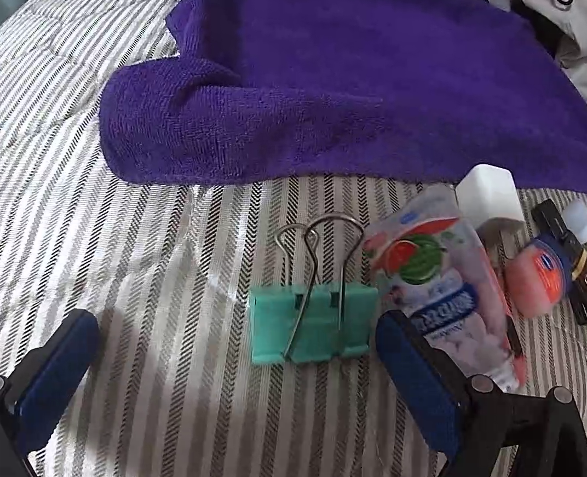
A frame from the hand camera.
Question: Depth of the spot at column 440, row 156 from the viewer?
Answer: roughly 145 mm

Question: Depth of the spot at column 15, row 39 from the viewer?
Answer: roughly 173 mm

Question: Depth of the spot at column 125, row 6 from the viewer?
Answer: roughly 204 mm

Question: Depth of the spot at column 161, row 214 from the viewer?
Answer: roughly 130 mm

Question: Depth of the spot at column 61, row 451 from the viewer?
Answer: roughly 81 mm

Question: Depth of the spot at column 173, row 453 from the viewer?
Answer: roughly 92 mm

